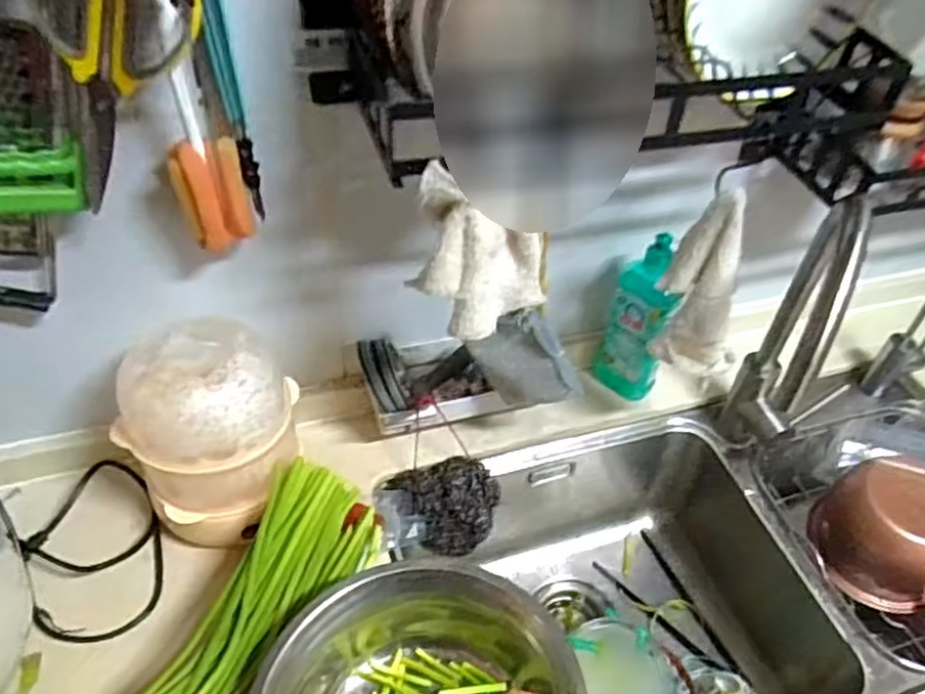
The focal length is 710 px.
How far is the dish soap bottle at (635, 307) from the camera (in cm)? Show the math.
Edge pixels: (668, 232), (616, 395)
Physical size: about 19.7 cm
Apparent size = sqrt((668 - 616)^2 + (395 - 232)^2) = 171 px
Distance = focal length * physical size / apparent size = 710 * 19.7 / 171 = 81.8 cm
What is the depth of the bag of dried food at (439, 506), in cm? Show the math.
Edge pixels: (379, 492), (500, 492)
Physical size: about 13.3 cm
Apparent size = 500 - 379 = 121 px
Distance = focal length * physical size / apparent size = 710 * 13.3 / 121 = 78.0 cm
